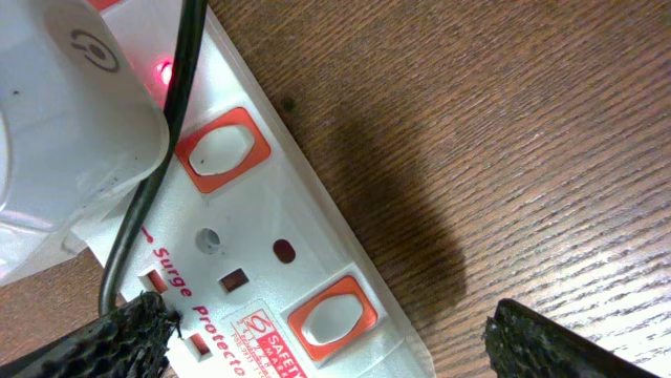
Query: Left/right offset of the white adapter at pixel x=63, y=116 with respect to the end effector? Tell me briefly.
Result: Should be 4.6 cm to the left.
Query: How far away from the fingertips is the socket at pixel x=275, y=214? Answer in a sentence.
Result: I estimate 3.2 cm.
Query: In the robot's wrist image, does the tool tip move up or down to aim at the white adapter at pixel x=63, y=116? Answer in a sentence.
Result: It has to go up to point at the white adapter at pixel x=63, y=116.
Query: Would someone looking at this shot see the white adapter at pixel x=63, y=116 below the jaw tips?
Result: No.
